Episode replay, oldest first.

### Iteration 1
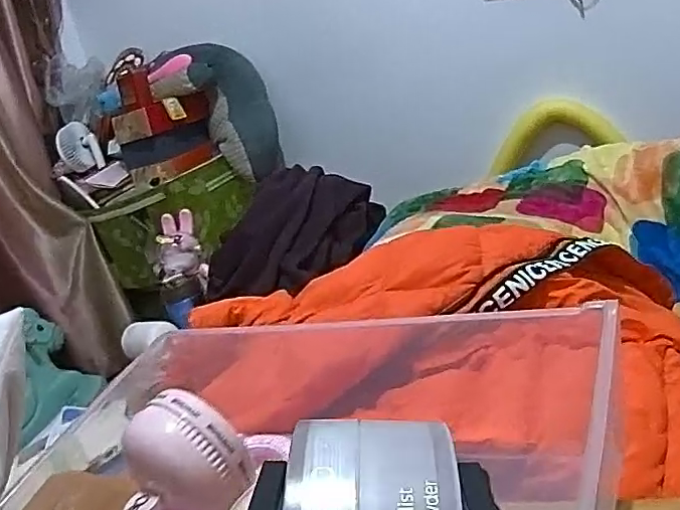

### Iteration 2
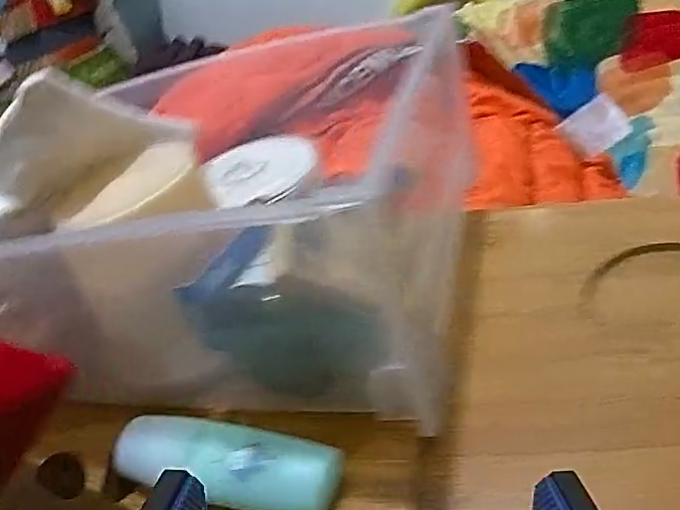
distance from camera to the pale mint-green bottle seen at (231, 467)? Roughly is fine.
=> 6 in
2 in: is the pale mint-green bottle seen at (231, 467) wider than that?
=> nope
